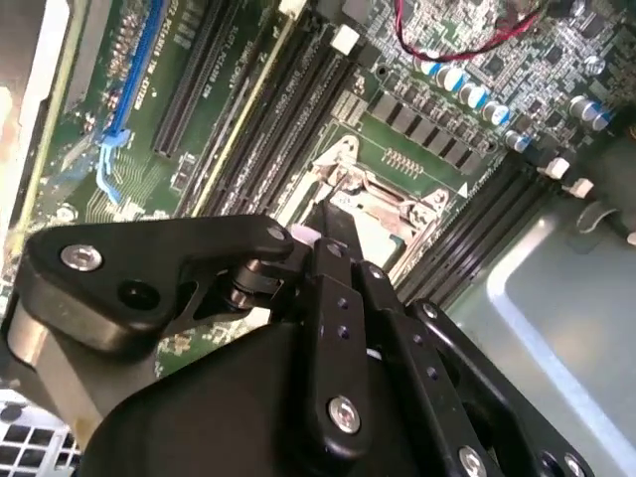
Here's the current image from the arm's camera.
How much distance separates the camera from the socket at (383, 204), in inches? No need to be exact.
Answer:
Maybe 7 inches.
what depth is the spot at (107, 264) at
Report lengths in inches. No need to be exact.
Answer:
I'd estimate 3 inches.
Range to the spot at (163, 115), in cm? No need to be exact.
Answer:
It's roughly 15 centimetres from the lens.
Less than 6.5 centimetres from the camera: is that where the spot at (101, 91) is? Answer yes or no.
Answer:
no
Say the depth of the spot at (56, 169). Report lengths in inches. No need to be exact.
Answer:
4 inches or so.
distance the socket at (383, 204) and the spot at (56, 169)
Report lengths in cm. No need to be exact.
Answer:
About 13 centimetres apart.
